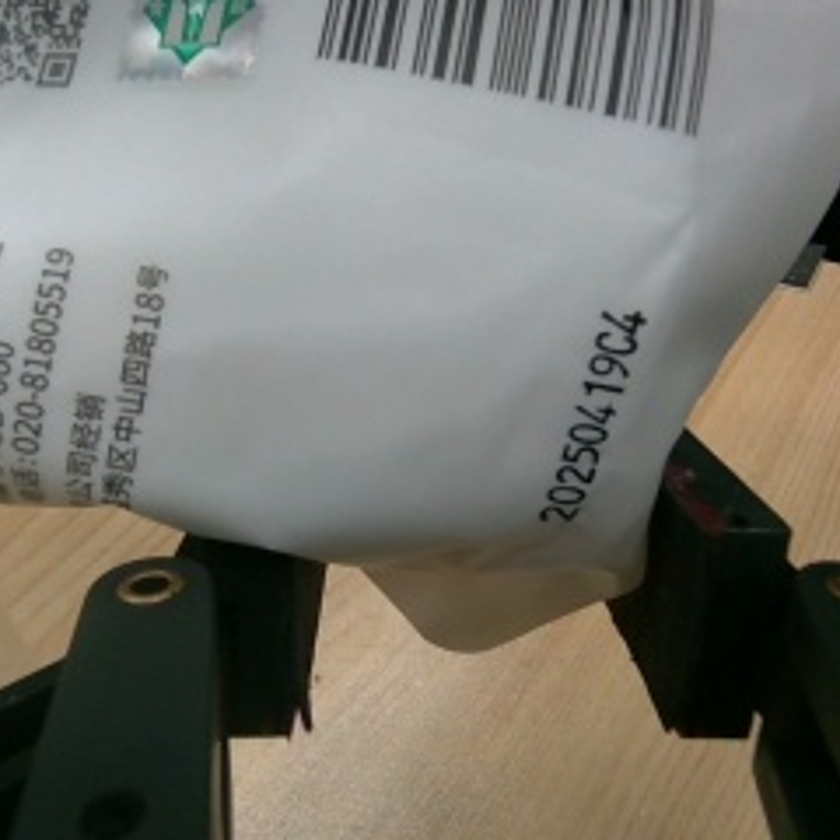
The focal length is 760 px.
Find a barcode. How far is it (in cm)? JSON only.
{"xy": [603, 57], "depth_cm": 6.3}
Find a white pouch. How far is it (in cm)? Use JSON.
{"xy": [295, 271], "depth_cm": 6.4}
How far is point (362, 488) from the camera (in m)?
0.068
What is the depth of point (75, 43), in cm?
7.0
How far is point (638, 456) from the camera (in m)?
0.070
